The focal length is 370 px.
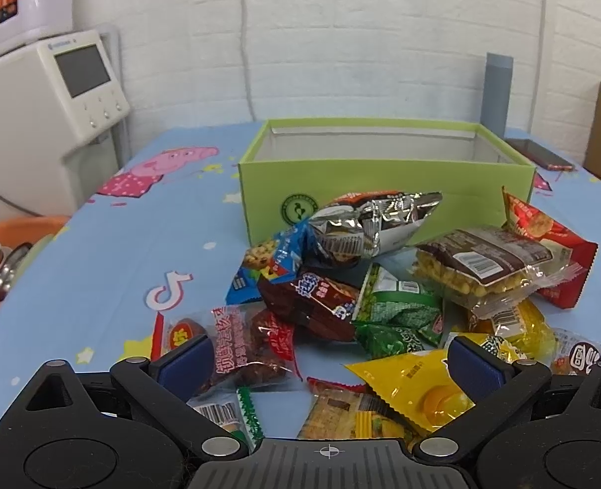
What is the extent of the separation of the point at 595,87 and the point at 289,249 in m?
0.959

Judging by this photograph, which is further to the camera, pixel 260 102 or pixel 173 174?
pixel 260 102

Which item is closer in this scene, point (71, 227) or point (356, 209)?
point (356, 209)

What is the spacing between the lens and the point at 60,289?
12.84 inches

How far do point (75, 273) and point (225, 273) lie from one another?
0.176 metres

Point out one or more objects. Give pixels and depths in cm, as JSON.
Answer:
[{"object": "blue packet", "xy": [272, 258], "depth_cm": 28.3}, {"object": "red bag", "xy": [574, 256], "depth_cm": 22.2}, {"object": "dark red packet", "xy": [311, 300], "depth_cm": 23.8}, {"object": "open green box", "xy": [386, 178], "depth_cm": 32.0}, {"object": "orange-patterned packet", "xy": [351, 417], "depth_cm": 18.8}, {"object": "crumpled silver foil bag", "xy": [370, 228], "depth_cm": 24.7}]

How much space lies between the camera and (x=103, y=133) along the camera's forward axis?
26.58 inches

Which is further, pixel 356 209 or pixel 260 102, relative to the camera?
pixel 260 102

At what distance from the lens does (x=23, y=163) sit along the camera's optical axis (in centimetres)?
57.7

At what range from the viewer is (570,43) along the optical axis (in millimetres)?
625

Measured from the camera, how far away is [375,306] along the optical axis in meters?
0.251

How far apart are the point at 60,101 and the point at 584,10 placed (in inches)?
45.87

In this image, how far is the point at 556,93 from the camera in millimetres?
704

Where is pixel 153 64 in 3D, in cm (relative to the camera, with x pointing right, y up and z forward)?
(-33.6, 39.9, 71.4)

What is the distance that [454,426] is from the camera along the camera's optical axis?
0.065 metres

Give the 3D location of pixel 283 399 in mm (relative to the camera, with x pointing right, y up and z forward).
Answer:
(-12, -99, 224)

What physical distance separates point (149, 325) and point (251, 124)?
58.8 centimetres

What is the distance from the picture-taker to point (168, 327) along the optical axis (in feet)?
0.845
